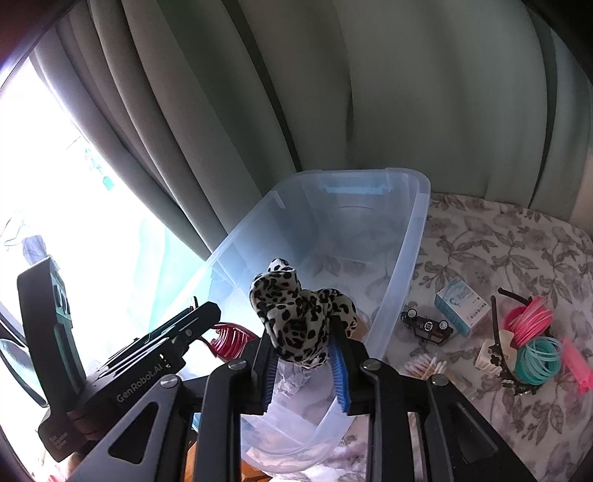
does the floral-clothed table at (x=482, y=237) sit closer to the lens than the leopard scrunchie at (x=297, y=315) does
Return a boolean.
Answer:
false
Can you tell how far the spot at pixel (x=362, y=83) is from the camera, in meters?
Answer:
0.287m
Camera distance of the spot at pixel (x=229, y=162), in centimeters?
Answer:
27.5cm
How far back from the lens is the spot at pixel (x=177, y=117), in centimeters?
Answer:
20.0cm
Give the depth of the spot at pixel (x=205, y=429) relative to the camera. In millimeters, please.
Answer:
46mm
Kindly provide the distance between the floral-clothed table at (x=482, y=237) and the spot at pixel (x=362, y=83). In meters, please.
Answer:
0.336m
